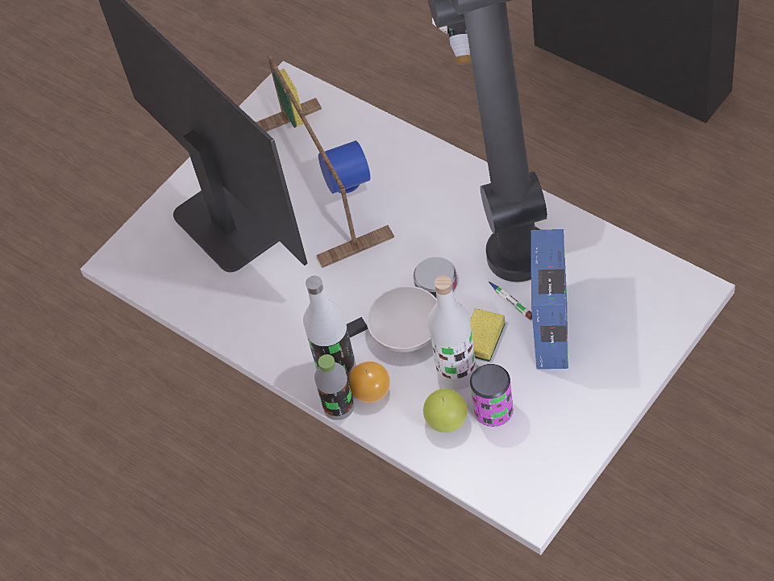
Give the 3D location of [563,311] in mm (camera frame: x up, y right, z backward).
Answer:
(-37, 317, -2955)

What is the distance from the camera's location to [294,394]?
3153 millimetres

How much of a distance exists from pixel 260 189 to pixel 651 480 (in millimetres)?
1439

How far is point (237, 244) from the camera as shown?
3.366 m

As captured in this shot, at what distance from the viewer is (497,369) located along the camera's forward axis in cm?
300.1

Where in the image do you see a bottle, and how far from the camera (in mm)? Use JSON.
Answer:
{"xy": [334, 388], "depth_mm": 3018}

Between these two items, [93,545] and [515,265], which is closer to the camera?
[515,265]

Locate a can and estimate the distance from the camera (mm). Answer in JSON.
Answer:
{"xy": [433, 270], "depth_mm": 3239}

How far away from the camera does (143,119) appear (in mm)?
4882

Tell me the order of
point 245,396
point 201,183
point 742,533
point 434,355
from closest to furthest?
point 434,355
point 201,183
point 742,533
point 245,396

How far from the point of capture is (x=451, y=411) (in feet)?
9.875

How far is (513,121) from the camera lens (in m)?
2.959

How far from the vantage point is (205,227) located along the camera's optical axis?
11.157ft

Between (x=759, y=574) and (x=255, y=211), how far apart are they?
1.531 meters

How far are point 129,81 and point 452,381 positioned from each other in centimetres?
93.8

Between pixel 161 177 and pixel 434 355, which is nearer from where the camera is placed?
pixel 434 355

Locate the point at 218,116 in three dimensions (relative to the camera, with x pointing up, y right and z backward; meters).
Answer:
(0.319, -0.310, -3.011)

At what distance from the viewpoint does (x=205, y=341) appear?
3.249m

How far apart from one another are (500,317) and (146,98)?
0.860 m
